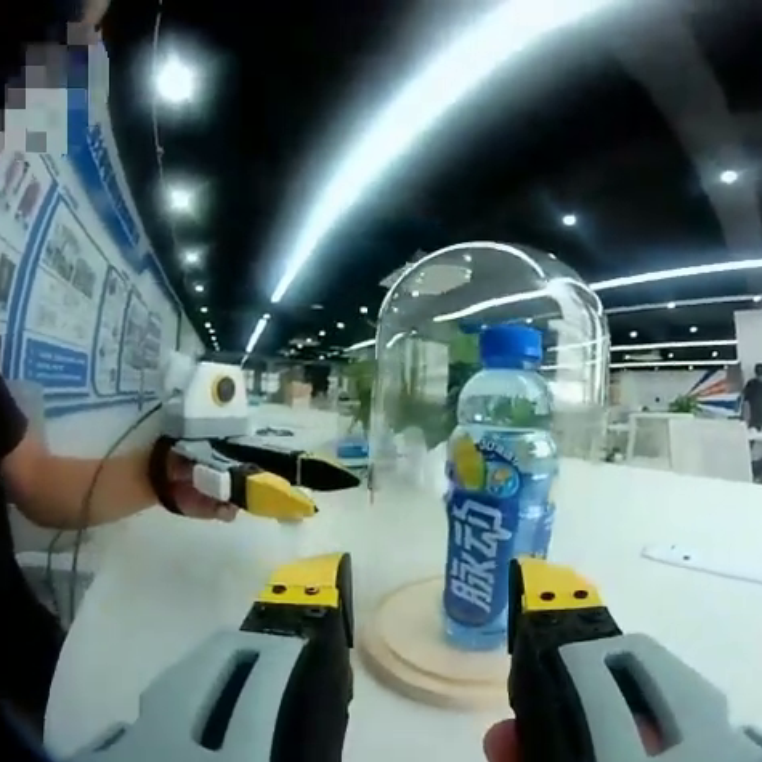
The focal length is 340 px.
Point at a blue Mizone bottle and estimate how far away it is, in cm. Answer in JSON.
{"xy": [502, 453], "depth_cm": 17.2}
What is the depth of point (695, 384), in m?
3.962
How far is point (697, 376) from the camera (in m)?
3.963
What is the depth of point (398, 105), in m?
1.638
